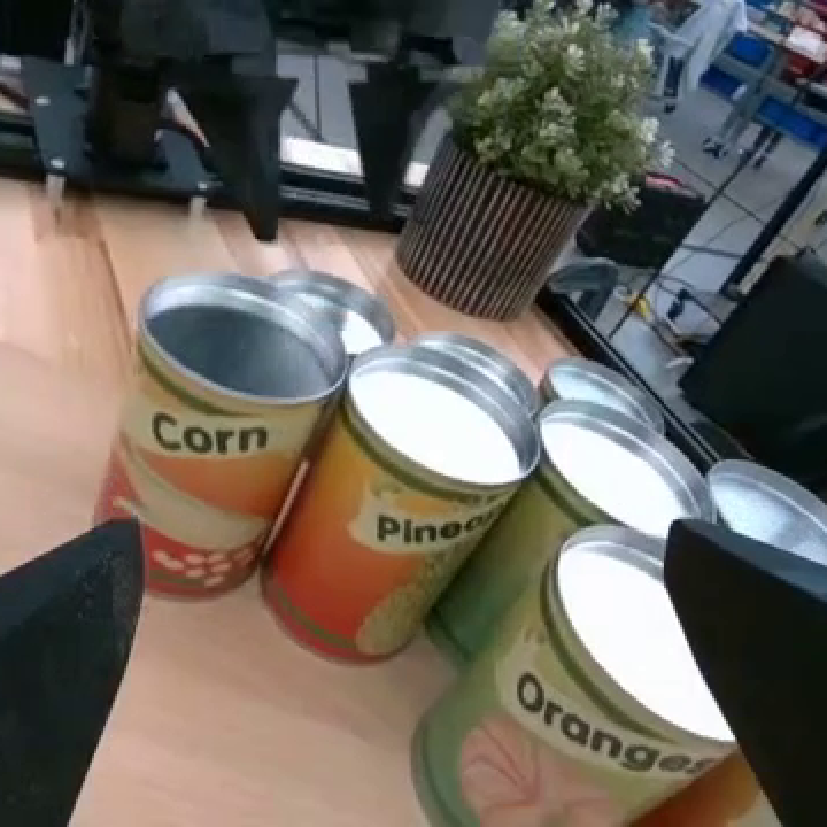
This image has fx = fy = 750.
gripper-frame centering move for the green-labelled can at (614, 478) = 3.2 inches to the right, 2.1 inches down.
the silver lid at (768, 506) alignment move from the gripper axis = 5.9 inches to the right, 2.9 inches down.
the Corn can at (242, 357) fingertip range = 5.2 inches.
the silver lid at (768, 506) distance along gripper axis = 6.1 inches.
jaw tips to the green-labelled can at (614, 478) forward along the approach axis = 5.2 inches.
